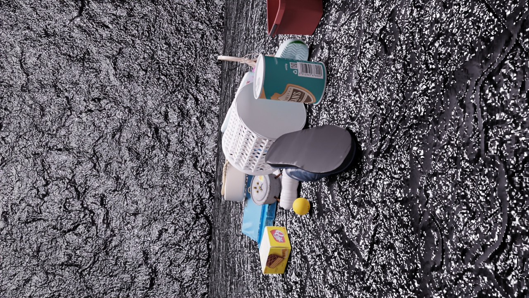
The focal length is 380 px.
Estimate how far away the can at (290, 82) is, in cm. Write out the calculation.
Opposite edges: (254, 75), (326, 83)
Physical size ≈ 16.6 cm
Apparent size = √((326 - 254)² + (83 - 75)²) = 72 px
Distance from the camera = focal length · physical size / apparent size = 380 · 16.6 / 72 = 87.6 cm
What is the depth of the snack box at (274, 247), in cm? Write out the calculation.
Opposite edges: (274, 226), (274, 273)
Physical size ≈ 13.1 cm
Apparent size = 273 - 226 = 47 px
Distance from the camera = focal length · physical size / apparent size = 380 · 13.1 / 47 = 105.9 cm
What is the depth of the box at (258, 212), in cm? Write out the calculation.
Opposite edges: (253, 176), (246, 235)
Physical size ≈ 19.6 cm
Apparent size = √((253 - 246)² + (235 - 176)²) = 59 px
Distance from the camera = focal length · physical size / apparent size = 380 · 19.6 / 59 = 126.2 cm
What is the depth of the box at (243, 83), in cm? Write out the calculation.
Opposite edges: (253, 71), (220, 130)
Physical size ≈ 20.0 cm
Apparent size = √((253 - 220)² + (130 - 71)²) = 68 px
Distance from the camera = focal length · physical size / apparent size = 380 · 20.0 / 68 = 111.8 cm
